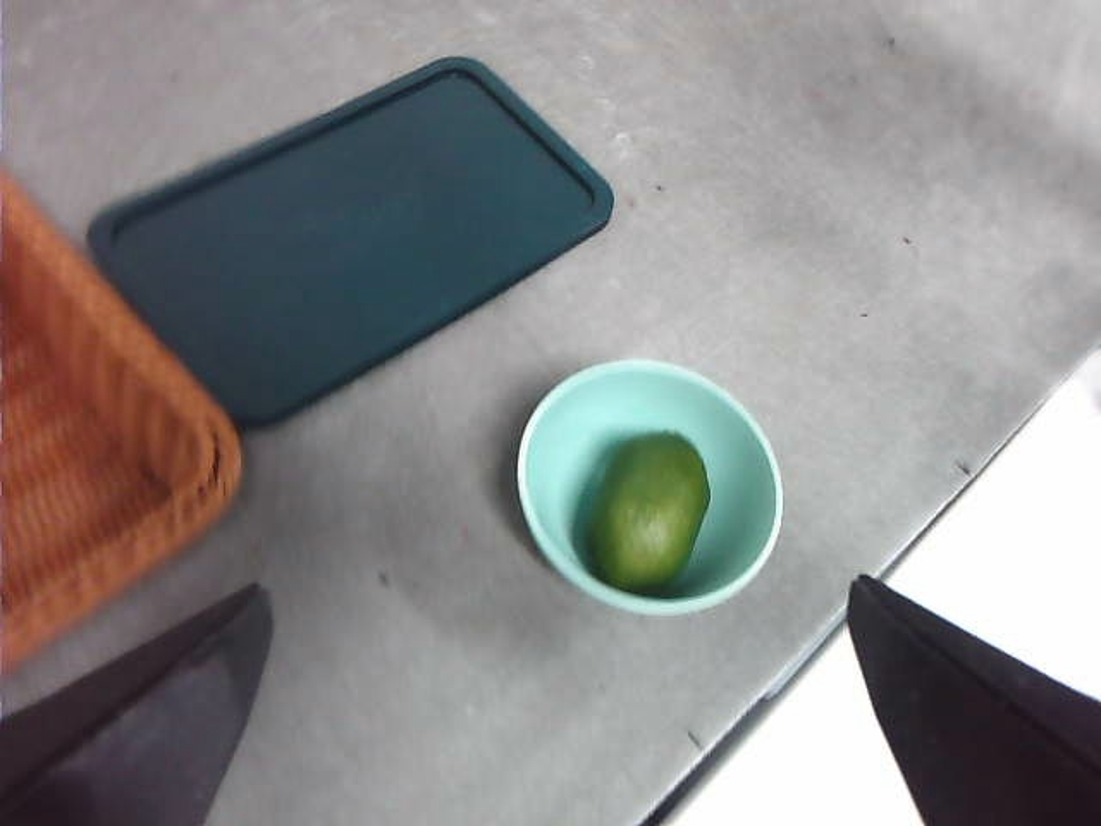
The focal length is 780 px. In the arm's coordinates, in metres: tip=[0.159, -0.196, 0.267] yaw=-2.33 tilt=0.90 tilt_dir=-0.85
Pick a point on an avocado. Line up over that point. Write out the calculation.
Avocado: at (647, 510)
Going straight down, the gripper lands at: (499, 780)
Offset right in the image ≈ 0.060 m
Offset up in the image ≈ 0.105 m
Image right, in the arm's axes = (cos(yaw), sin(yaw)) = (cos(-2.33), sin(-2.33)) = (-0.688, -0.725)
Image up, in the arm's axes = (-sin(yaw), cos(yaw)) = (0.725, -0.688)
Move = offset right * image right + offset up * image up = 0.060 * (-0.688, -0.725) + 0.105 * (0.725, -0.688) = (0.035, -0.116) m
New position = tip + move = (0.159, -0.196) + (0.035, -0.116) = (0.194, -0.312) m
Distance to move = sqrt(0.035^2 + (-0.116)^2) = 0.121 m
Lined up before the move (within 0.02 m)? 0.121 >= 0.02, so no
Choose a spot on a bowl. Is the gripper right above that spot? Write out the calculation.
Bowl: at (561, 437)
Going straight down, the gripper lands at: (499, 780)
Offset right in the image ≈ 0.023 m
Offset up in the image ≈ 0.150 m
Image right, in the arm's axes = (cos(yaw), sin(yaw)) = (cos(-2.33), sin(-2.33)) = (-0.688, -0.725)
Image up, in the arm's axes = (-sin(yaw), cos(yaw)) = (0.725, -0.688)
Move = offset right * image right + offset up * image up = 0.023 * (-0.688, -0.725) + 0.150 * (0.725, -0.688) = (0.093, -0.120) m
New position = tip + move = (0.159, -0.196) + (0.093, -0.120) = (0.252, -0.316) m
Distance to move = sqrt(0.093^2 + (-0.120)^2) = 0.152 m
Lined up (within 0.02 m)? 0.152 >= 0.02, so no
